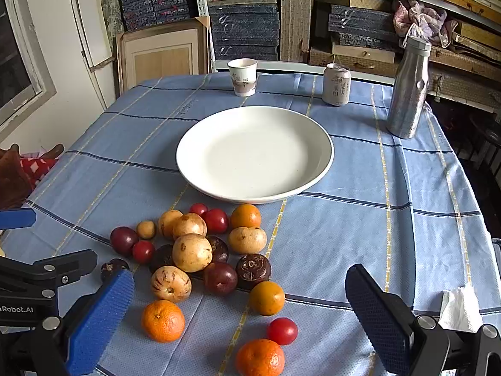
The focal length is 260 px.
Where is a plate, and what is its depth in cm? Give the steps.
Position in the image: (196, 175)
Edges: (175, 155), (334, 155)
Apparent size = 334 - 175 = 159 px
Physical size: about 25.2 cm
Distance from the camera = focal length * physical size / apparent size = 260 * 25.2 / 159 = 41.2 cm
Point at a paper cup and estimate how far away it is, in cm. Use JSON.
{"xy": [243, 77], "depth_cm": 58.5}
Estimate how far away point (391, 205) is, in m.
0.350
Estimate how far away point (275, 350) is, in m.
0.209
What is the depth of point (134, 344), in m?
0.247
